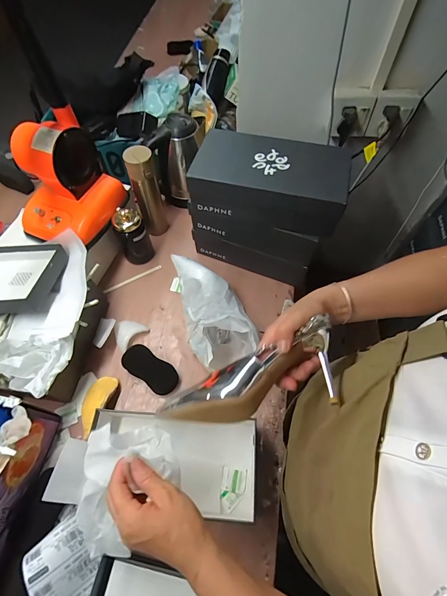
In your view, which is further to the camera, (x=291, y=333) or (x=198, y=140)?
(x=198, y=140)

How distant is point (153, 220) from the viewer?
836 mm

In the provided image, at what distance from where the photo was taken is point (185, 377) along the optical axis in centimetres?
66.6

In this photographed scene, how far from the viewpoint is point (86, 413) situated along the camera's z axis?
0.63 metres

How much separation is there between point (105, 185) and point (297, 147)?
44.2cm

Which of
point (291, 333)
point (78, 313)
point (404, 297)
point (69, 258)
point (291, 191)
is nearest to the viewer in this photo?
point (291, 333)

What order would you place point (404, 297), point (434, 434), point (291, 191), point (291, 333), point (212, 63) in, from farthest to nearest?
1. point (212, 63)
2. point (291, 191)
3. point (404, 297)
4. point (291, 333)
5. point (434, 434)

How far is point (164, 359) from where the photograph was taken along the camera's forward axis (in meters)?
0.69

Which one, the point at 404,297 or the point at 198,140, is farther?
the point at 198,140

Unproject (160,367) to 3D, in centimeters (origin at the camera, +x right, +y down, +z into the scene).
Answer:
(-13.7, 15.3, 66.2)

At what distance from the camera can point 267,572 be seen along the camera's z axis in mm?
504

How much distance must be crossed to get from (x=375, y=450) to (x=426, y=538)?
0.217 feet

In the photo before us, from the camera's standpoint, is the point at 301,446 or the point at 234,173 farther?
the point at 234,173

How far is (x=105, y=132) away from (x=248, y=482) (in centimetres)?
93.9

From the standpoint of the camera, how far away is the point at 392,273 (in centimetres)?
40.0

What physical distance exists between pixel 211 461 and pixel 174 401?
29.4cm

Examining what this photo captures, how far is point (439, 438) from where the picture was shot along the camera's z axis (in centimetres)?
21.6

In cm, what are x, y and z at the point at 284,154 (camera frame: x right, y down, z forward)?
(11.9, -28.1, 59.1)

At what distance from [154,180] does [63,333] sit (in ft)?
1.37

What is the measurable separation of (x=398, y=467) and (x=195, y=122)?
2.668 feet

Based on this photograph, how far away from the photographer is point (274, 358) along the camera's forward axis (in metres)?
0.35

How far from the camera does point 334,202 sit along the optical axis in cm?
53.0

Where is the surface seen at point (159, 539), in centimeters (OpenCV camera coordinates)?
(-6.2, 23.5, 29.4)
